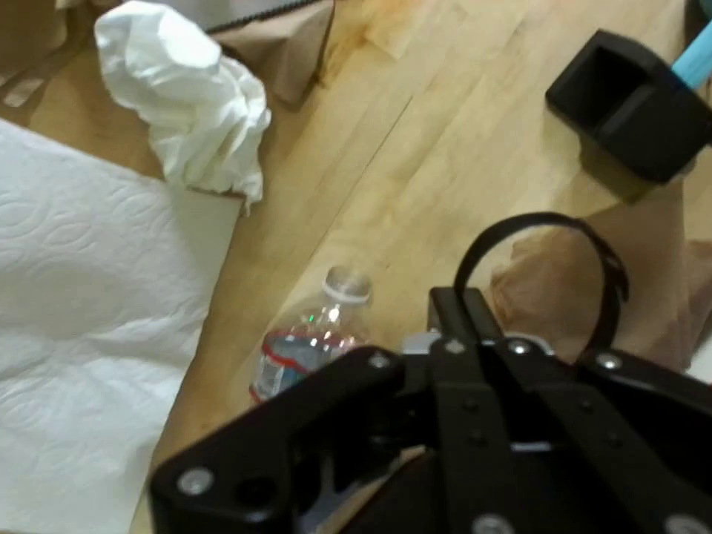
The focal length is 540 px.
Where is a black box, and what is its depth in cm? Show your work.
Pixel: (647, 112)
Edges: (573, 57), (695, 157)
Size in the image = √((695 − 573)² + (157 − 57)²) = 158 px
Real size ≈ 8.9 cm
Depth = focal length × real size ÷ size in the image = 540 × 8.9 ÷ 158 = 30.4 cm
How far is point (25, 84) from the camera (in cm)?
25.7
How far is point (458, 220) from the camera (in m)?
0.34
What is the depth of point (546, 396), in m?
0.10
